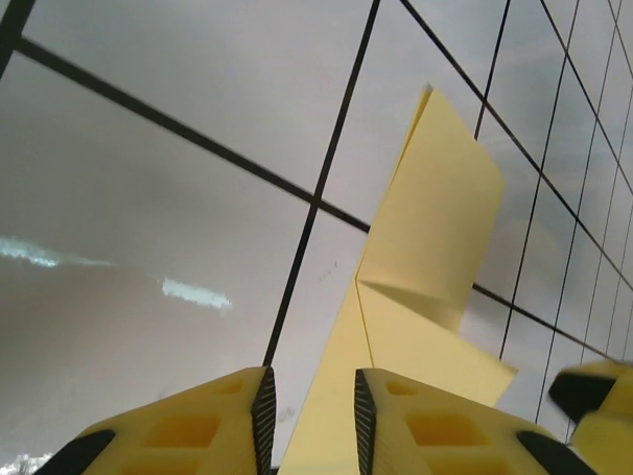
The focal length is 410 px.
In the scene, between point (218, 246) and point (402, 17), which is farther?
point (402, 17)

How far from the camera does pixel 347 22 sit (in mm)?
158

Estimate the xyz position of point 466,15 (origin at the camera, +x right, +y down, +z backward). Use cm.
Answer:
(7.8, -11.6, -21.5)

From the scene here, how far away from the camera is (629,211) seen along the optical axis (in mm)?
503

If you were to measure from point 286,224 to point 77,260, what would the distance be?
0.220 ft

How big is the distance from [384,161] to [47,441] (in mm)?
151

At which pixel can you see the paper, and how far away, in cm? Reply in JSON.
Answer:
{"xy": [426, 244], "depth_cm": 20.8}

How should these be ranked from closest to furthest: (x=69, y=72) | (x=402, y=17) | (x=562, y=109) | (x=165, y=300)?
(x=69, y=72) → (x=165, y=300) → (x=402, y=17) → (x=562, y=109)

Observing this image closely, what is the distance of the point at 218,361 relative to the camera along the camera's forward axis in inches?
5.22

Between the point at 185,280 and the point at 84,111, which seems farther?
the point at 185,280

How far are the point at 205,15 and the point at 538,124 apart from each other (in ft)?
0.840

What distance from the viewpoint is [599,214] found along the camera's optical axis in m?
0.415

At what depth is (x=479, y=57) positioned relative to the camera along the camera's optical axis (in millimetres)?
228

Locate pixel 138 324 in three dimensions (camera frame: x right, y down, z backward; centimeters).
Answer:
(-5.0, 2.4, -11.4)

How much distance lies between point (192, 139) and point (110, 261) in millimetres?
41

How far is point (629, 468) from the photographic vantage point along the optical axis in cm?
14.1

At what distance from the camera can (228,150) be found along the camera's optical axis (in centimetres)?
12.8

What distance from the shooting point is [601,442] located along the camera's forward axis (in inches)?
5.86
